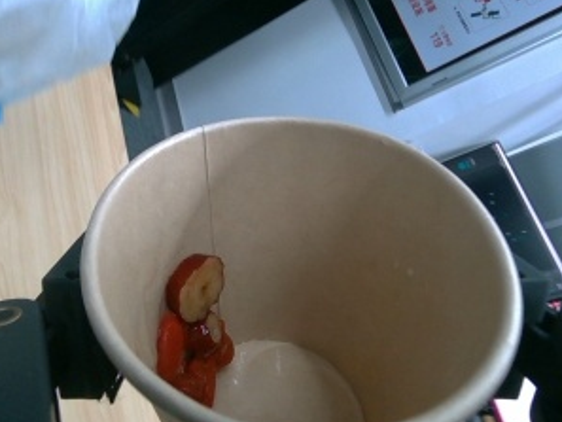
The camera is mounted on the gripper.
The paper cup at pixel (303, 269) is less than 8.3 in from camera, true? yep
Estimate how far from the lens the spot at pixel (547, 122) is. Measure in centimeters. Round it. 162 cm
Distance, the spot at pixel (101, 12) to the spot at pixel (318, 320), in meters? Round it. 0.16 m
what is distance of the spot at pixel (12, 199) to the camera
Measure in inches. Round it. 14 in
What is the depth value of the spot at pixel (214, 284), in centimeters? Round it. 11 cm
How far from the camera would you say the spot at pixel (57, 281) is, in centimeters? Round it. 7 cm
